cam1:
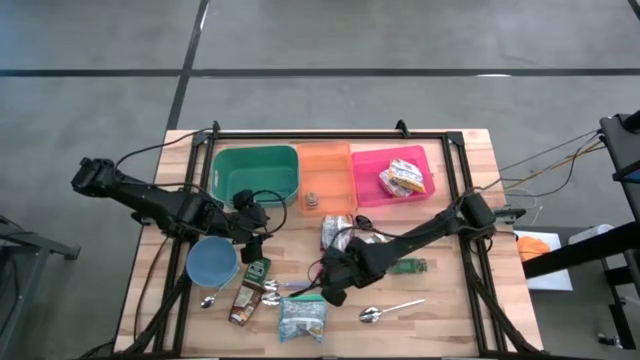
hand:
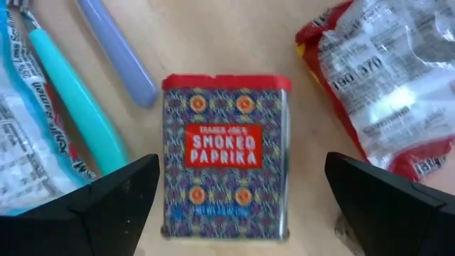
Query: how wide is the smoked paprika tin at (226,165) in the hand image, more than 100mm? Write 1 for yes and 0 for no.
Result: 0
